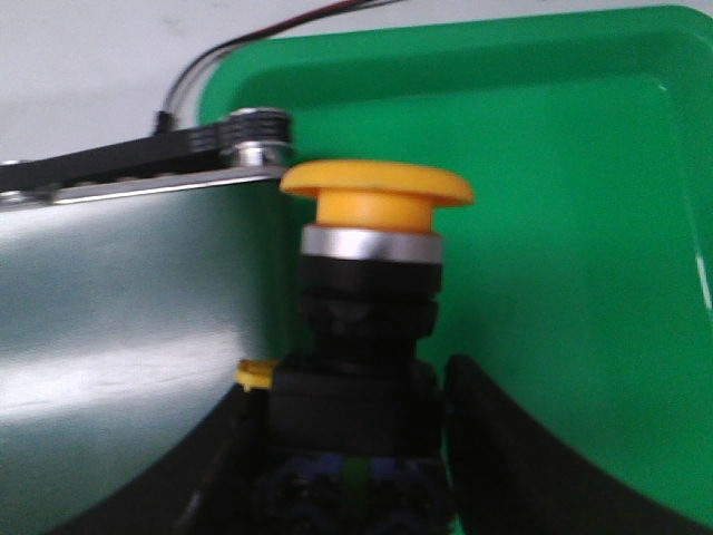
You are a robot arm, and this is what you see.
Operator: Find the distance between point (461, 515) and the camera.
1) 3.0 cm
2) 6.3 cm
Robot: 2)
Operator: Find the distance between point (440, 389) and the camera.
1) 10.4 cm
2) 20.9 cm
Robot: 1)
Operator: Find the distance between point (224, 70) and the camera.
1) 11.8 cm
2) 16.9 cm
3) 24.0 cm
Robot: 3)
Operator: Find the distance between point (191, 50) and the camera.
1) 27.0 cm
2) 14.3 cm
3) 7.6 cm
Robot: 1)
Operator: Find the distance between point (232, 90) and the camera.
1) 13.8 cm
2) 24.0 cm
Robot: 2)
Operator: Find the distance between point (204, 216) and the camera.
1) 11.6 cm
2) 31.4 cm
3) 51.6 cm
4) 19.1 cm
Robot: 4)
